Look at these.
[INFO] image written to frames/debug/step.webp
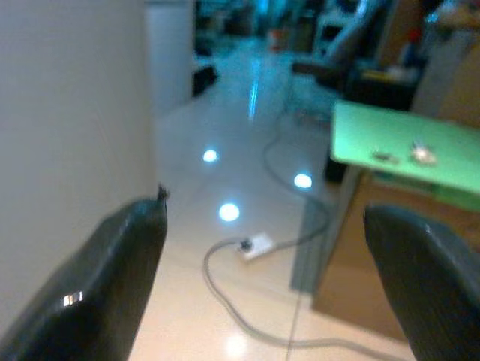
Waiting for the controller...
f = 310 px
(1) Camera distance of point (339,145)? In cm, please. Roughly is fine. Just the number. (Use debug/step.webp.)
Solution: 63
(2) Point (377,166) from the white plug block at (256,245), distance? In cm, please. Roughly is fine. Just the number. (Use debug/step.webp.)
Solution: 61
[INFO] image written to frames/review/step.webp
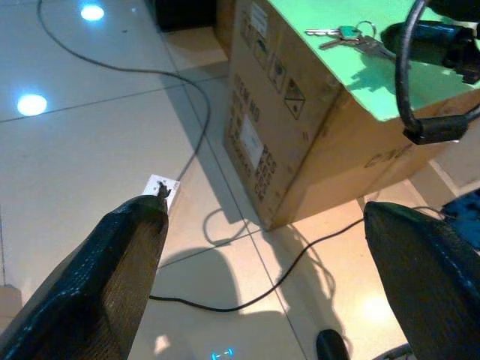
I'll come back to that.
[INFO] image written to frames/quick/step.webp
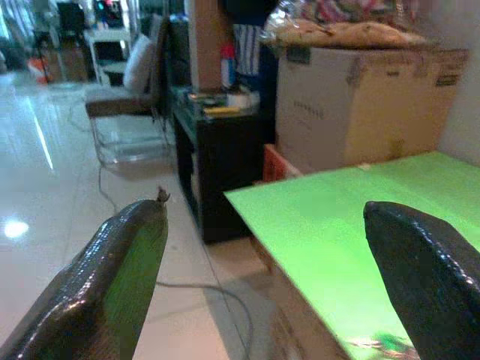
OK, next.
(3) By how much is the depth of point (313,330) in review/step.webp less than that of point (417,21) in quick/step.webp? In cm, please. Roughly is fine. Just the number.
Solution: 11
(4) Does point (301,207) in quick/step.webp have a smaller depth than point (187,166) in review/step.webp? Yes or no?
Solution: Yes.
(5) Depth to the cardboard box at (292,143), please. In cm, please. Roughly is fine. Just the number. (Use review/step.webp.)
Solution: 51
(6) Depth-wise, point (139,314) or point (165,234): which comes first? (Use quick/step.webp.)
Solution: point (139,314)
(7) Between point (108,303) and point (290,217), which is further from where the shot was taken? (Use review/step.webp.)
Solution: point (290,217)
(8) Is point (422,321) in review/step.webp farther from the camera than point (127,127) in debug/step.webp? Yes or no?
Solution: No.
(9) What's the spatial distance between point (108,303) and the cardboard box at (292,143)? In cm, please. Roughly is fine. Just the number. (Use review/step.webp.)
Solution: 47
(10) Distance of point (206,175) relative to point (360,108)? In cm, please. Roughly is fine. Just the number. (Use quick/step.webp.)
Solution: 54
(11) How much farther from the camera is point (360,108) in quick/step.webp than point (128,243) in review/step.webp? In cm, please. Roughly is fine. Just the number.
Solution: 58
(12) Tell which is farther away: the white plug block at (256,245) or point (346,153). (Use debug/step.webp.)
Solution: white plug block at (256,245)
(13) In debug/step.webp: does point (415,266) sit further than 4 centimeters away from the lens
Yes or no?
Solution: Yes.
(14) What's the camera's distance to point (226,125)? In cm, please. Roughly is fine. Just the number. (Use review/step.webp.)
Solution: 81
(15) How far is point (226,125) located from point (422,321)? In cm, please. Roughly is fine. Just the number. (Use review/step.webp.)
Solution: 76
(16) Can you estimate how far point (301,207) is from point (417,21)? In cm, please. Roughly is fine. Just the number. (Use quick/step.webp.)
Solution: 63
